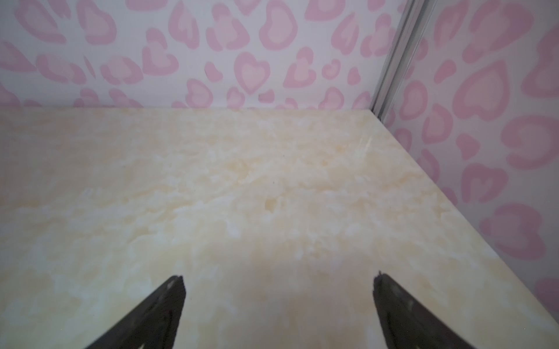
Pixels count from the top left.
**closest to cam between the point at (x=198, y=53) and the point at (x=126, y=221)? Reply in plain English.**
Looks like the point at (x=126, y=221).

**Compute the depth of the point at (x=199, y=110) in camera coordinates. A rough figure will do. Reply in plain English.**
I'd estimate 0.39 m.

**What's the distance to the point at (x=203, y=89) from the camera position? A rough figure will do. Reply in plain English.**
Approximately 0.41 m.

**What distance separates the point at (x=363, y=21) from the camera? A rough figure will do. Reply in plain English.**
Somewhere near 0.36 m.

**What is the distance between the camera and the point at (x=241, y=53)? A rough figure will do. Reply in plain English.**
0.38 m, roughly.

